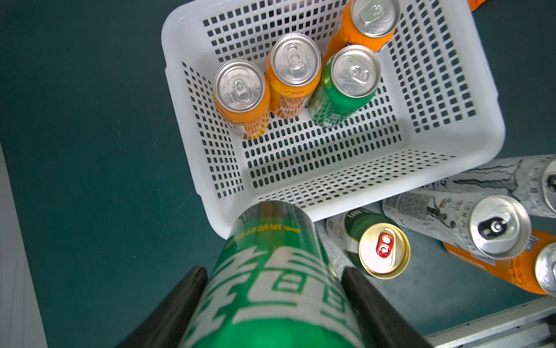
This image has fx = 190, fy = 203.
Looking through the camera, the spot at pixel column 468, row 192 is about 0.19 meters away.
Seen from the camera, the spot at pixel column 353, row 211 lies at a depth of 0.25 meters.
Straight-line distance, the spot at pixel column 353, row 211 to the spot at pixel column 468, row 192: 0.11 meters.
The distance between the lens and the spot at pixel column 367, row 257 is 0.20 meters.
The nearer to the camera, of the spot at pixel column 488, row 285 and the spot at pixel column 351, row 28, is the spot at pixel column 351, row 28.
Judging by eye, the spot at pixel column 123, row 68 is 0.33 meters from the camera.
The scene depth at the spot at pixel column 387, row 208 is 0.30 meters.
